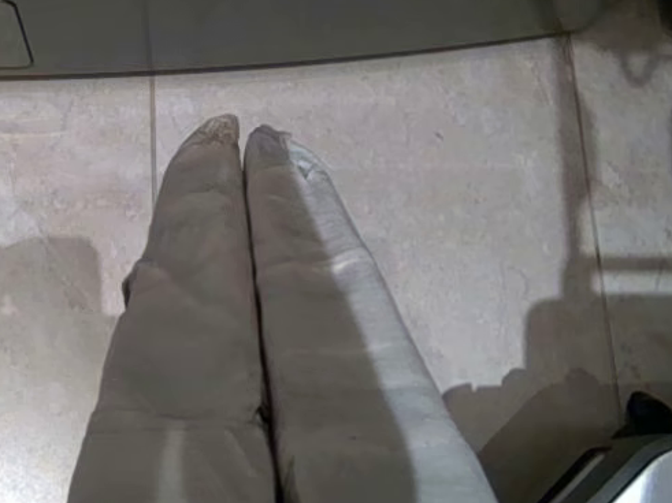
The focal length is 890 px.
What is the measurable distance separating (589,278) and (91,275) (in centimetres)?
37.1

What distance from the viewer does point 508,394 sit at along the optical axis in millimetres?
691

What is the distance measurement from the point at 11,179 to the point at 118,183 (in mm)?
81

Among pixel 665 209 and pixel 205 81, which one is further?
pixel 665 209

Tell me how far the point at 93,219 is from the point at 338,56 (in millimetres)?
222

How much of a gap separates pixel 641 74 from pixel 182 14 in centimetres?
38.8

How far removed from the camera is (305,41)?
64.4cm

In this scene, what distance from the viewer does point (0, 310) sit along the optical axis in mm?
626

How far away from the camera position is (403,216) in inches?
27.61

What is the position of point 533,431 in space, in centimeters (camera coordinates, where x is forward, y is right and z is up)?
(68.9, 13.6, -12.7)

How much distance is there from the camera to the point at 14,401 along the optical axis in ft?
2.024

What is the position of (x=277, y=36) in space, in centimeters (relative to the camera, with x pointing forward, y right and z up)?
(63.0, -4.3, 15.2)

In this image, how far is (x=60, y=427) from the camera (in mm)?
621

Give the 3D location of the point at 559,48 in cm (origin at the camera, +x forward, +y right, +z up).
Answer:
(75.3, 17.2, 16.3)

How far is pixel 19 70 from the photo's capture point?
2.048 feet

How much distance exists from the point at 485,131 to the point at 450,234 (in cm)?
8.8

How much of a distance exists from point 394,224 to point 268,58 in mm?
157

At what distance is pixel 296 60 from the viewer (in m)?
0.678

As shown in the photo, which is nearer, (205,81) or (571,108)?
(205,81)

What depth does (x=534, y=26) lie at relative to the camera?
2.326ft
